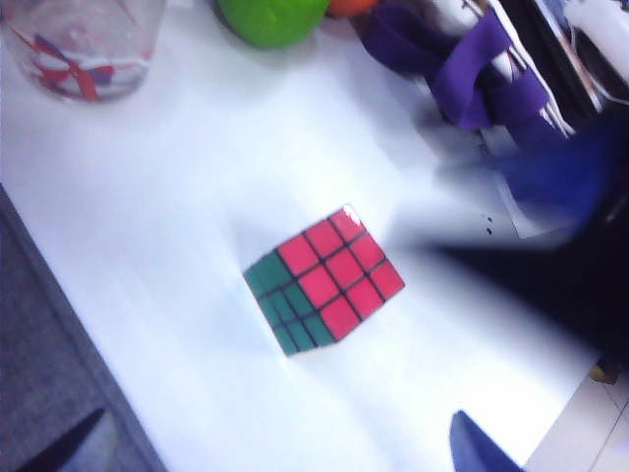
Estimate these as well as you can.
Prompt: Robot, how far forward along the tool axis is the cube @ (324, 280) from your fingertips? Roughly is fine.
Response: Around 5 in.

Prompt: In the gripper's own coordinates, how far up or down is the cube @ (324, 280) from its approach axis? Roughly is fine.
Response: Down 2 in.

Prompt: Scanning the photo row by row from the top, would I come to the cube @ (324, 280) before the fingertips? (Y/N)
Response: Y.

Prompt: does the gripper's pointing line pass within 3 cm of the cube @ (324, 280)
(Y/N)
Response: N.

